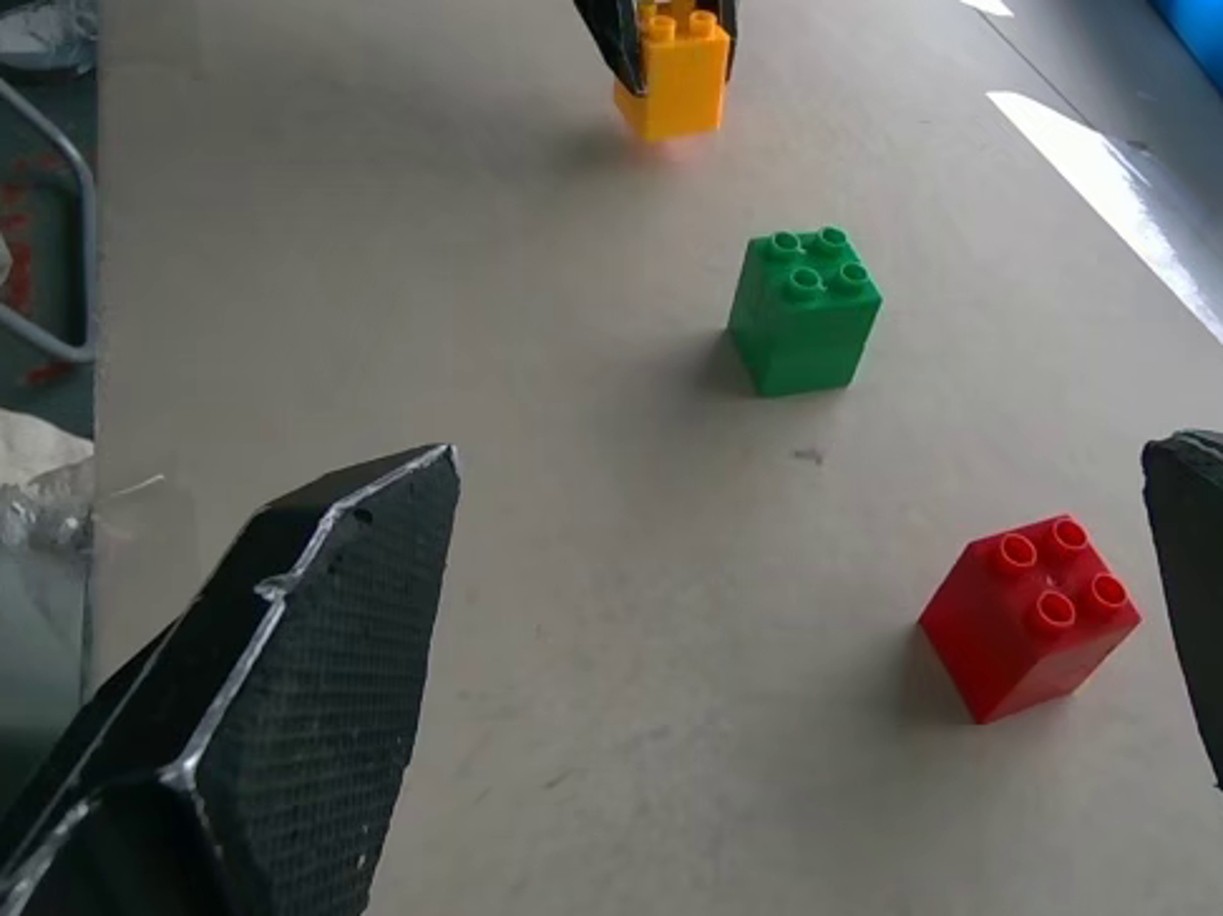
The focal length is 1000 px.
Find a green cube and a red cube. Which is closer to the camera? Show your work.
Green cube: at (804, 310), depth ≈ 27.7 cm
Red cube: at (1027, 612), depth ≈ 21.6 cm
Compare the depths: 21.6 < 27.7
Closer: red cube
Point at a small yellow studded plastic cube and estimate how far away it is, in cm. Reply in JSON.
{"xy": [680, 36], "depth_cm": 34.5}
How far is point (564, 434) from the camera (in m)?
0.267
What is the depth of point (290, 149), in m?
0.328
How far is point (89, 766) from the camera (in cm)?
5.7
